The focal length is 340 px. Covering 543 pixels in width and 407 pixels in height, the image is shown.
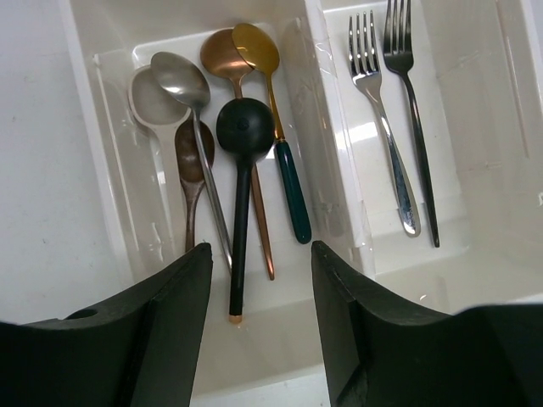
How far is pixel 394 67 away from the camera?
0.29 m

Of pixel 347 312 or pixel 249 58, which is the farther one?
pixel 249 58

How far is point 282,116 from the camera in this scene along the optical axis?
27.9cm

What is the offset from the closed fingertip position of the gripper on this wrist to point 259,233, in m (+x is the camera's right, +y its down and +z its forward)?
(-0.006, 0.004, 0.130)

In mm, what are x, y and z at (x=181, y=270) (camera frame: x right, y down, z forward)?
(-29, 21, 107)

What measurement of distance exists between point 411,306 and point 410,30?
11.32 inches

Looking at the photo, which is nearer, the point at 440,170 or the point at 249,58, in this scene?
the point at 249,58

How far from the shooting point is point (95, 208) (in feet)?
0.89

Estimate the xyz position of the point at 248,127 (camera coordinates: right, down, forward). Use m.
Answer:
(-0.018, -0.057, 0.245)

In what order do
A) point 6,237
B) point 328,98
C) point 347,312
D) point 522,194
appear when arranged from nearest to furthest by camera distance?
1. point 347,312
2. point 328,98
3. point 522,194
4. point 6,237

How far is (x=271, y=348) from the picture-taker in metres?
0.23

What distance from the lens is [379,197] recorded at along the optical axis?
29.3 cm

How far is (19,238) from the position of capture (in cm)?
26.6

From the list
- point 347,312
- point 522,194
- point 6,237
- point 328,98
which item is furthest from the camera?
point 6,237

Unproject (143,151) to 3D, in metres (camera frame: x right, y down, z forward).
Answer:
(-0.099, -0.042, 0.255)

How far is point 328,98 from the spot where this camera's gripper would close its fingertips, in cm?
9.9

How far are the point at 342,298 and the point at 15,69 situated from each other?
31.8 cm

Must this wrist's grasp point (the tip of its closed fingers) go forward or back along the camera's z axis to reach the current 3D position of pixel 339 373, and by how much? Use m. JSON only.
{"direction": "back", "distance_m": 0.066}

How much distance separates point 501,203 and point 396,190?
79 mm

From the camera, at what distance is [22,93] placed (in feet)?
0.87

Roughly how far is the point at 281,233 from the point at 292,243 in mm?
13

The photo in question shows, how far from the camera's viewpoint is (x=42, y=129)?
0.879 feet

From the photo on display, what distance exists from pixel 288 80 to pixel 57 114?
189 mm

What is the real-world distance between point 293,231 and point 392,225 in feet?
0.30

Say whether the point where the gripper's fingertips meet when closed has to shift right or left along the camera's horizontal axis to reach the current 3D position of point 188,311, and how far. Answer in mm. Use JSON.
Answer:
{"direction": "left", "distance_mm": 21}

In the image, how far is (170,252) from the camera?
0.26m
